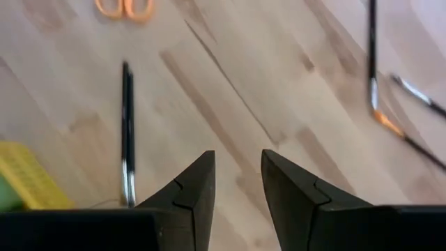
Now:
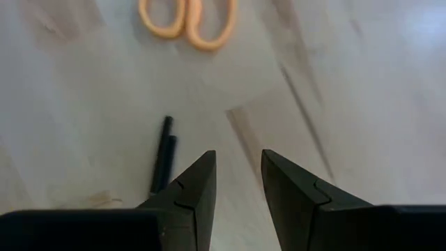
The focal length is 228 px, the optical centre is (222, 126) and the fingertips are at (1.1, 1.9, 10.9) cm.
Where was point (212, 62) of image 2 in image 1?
[144, 27]
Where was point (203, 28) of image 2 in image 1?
[135, 6]
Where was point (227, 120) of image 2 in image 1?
[161, 59]
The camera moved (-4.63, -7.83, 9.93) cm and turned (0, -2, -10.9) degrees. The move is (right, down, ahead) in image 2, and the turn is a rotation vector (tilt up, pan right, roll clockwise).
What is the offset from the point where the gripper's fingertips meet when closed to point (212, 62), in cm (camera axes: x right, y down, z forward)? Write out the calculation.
Match in image 1: (144, 27)
Lens distortion: small
Without the rotation = (144, 27) rotated by (0, 2, 10.9) degrees = (173, 16)
Shift in y = 16 − 62 = -46 px
Pixels from centre = 16 − 126 = -110 px
Depth = (focal length × move down − pixels from centre × move ahead) ÷ shift = (228 × (-7.83) − (-110) × 9.93) ÷ (-46) = (-1785.24 − (-1092.3)) ÷ (-46) = -692.94 ÷ (-46) = 15.1 cm
Right of the camera = (x − centre x) × depth ÷ focal length = (212 − 222) × 15.1 ÷ 228 = -0.7 cm
Down from the camera = (y − centre y) × depth ÷ focal length = (62 − 126) × 15.1 ÷ 228 = -4.2 cm
From the fingertips = (right, down, depth) − fingertips = (-0.7, -4.2, 15.1) − (1.1, 1.9, 10.9) = (-1.8, -6.1, 4.2) cm
Between the fingers? no
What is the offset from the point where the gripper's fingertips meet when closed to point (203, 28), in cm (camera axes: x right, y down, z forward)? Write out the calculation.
Match in image 1: (135, 6)
Lens distortion: small
Without the rotation = (135, 6) rotated by (0, 2, 10.9) degrees = (168, -6)
Shift in x = 168 − 203 = -35 px
Pixels from centre = 168 − 222 = -54 px
Depth = (focal length × move right − pixels from centre × move ahead) ÷ shift = (228 × (-4.63) − (-54) × 9.93) ÷ (-35) = (-1055.64 − (-536.22)) ÷ (-35) = -519.42 ÷ (-35) = 14.8 cm
Right of the camera = (x − centre x) × depth ÷ focal length = (203 − 222) × 14.8 ÷ 228 = -1.2 cm
Down from the camera = (y − centre y) × depth ÷ focal length = (28 − 126) × 14.8 ÷ 228 = -6.4 cm
From the fingertips = (right, down, depth) − fingertips = (-1.2, -6.4, 14.8) − (1.1, 1.9, 10.9) = (-2.3, -8.3, 3.9) cm
Between the fingers? no
